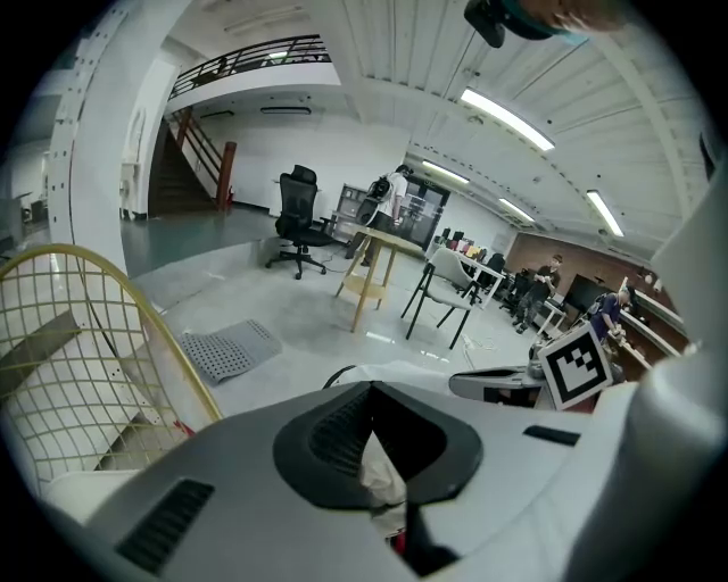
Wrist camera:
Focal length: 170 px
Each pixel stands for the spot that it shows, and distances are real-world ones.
Between the point at [297, 357] and the point at [364, 338], the distance is 0.51 m.
Between the point at [321, 235] and the point at [250, 230], the distance is 0.91 m.
Between the point at [428, 215] and the point at [207, 281], the distance is 5.35 m.
The distance from the camera to the point at [264, 174] is 3.10 m.
Looking at the point at [428, 215] and the point at [297, 357], what sits nearer the lens is the point at [297, 357].
Measured from the camera, the point at [250, 230] is 1.79 m away.
From the viewpoint of this photo, the point at [364, 338] is 1.24 m away.
When the point at [207, 281] and the point at [321, 235] are compared by camera distance, the farther is the point at [321, 235].
